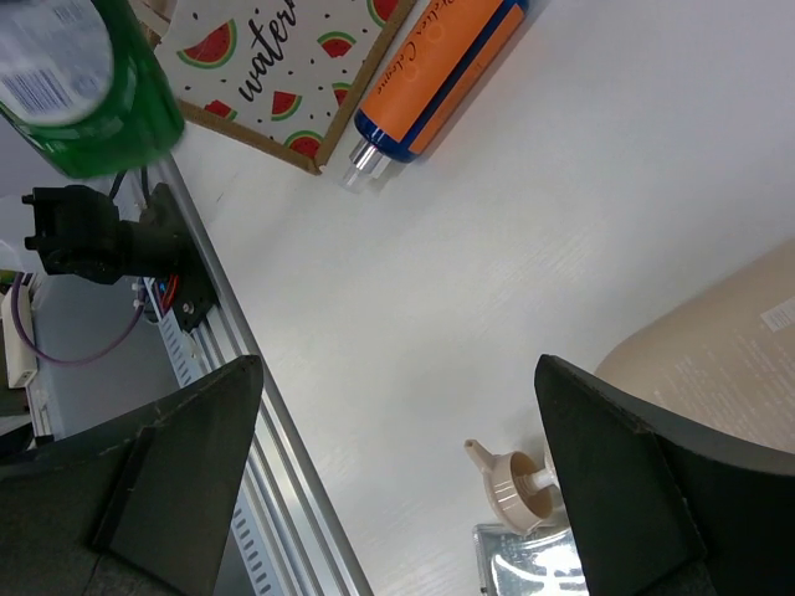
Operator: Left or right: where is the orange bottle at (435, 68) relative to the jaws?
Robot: Relative to the gripper, the orange bottle at (435, 68) is on the right.
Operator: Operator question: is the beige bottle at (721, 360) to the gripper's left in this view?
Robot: no
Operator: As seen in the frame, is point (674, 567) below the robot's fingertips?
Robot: Yes.
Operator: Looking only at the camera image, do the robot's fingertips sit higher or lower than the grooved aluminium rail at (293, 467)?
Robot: The robot's fingertips are higher in the camera image.
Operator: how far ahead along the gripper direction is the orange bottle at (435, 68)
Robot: The forward offset of the orange bottle at (435, 68) from the gripper's fingertips along the gripper's axis is 25 cm.
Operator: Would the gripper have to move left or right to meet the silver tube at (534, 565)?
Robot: Measured against the claw, the silver tube at (534, 565) lies right.
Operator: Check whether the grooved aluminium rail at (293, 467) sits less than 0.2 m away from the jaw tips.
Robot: no
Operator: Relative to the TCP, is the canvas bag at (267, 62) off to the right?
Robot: no
